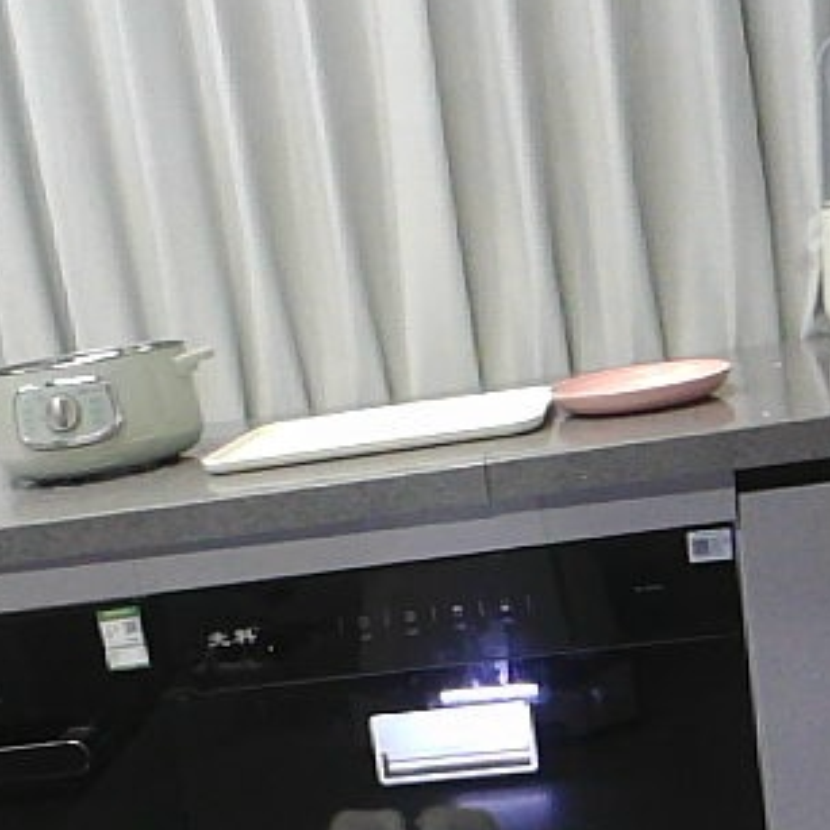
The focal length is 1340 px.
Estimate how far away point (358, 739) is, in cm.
134.4
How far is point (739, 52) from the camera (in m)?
1.703
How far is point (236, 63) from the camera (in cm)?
177.6
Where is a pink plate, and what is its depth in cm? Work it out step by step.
Pixel: (633, 387)
Edge pixels: (555, 399), (727, 375)
Span in pixels = √((727 - 555)² + (399 - 375)²) = 174 px
Real span ≈ 17.5 cm
Depth = focal length · real span / span in pixels = 1340 · 17.5 / 174 = 134.8 cm
